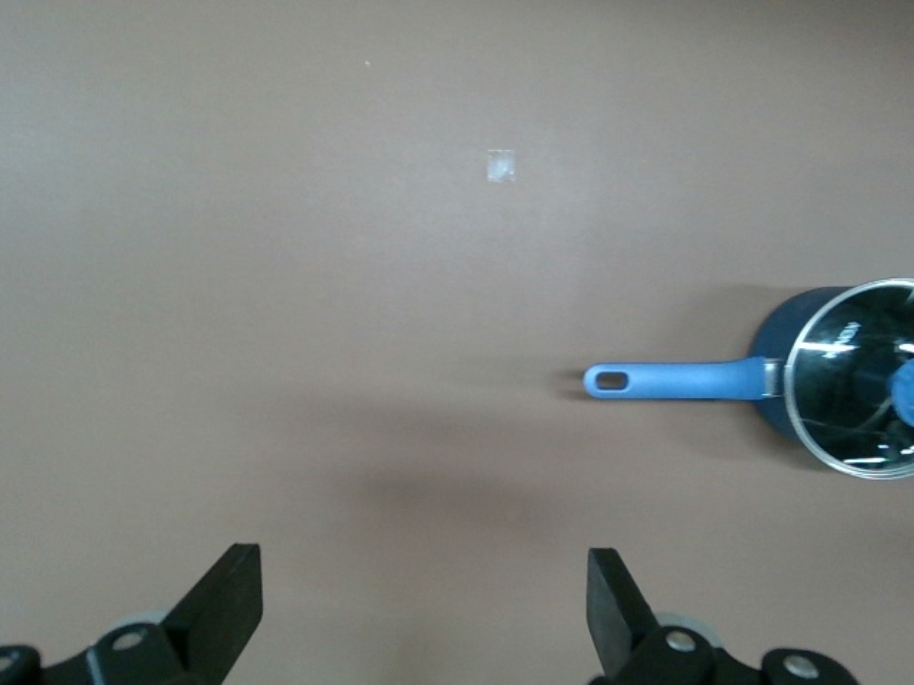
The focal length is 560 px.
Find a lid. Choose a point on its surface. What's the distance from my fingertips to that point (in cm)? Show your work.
Where the fingertips would meet: pixel (426, 557), depth ≈ 16.4 cm
Lid: pixel (849, 388), depth ≈ 47.0 cm
Ahead = object depth - fingertip depth = 47.0 - 16.4 = 30.6 cm
Right of the fingertips ≈ 34.2 cm
Down from the fingertips ≈ -2.8 cm
Total distance = √(ahead² + right² + down²) = √(30.6² + 34.2² + (-2.8)²) = 46.0 cm
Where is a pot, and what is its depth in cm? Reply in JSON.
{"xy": [826, 371], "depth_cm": 46.9}
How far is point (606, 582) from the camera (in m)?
0.128
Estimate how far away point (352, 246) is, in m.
0.538
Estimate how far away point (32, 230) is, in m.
0.541
